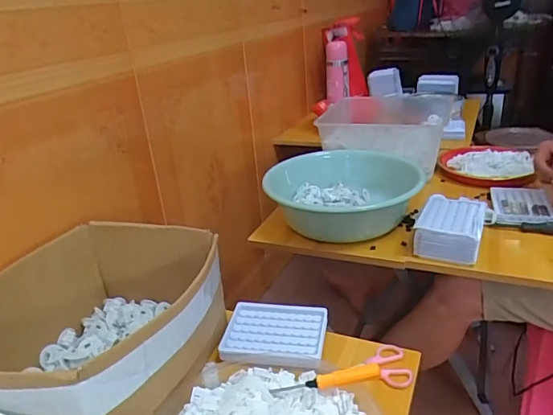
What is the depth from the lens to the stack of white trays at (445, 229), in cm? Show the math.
Edges: (414, 223), (482, 235)
Actual size across the line of sight ≈ 11.8 cm
Size in pixels = √((482 − 414)² + (235 − 223)²) = 69 px
Focal length ≈ 460 px
Depth = focal length × actual size / size in pixels = 460 × 11.8 / 69 = 78.7 cm
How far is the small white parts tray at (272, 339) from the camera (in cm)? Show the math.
Edges: (224, 331), (325, 339)
Actual size across the line of sight ≈ 13.4 cm
Size in pixels = √((325 − 224)² + (339 − 331)²) = 101 px
Depth = focal length × actual size / size in pixels = 460 × 13.4 / 101 = 61.0 cm
